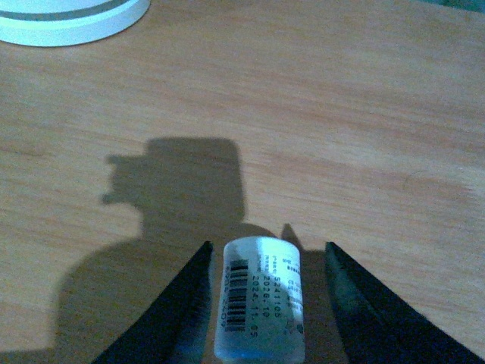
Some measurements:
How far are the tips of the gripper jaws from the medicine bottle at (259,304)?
1.7 cm
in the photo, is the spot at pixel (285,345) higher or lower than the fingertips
lower
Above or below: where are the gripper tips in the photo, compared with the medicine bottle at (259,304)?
above
